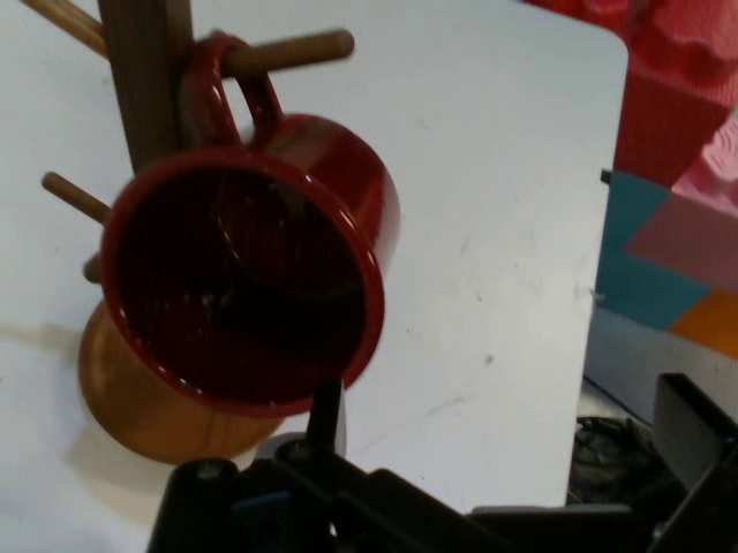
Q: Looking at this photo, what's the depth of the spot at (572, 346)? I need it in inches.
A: 20.4
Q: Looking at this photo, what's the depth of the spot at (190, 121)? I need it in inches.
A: 9.7
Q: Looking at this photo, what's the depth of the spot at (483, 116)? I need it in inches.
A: 24.5
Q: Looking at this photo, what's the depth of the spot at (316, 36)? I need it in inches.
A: 8.8
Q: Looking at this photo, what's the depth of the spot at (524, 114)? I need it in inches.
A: 24.9
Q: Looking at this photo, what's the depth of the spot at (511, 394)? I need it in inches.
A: 19.4
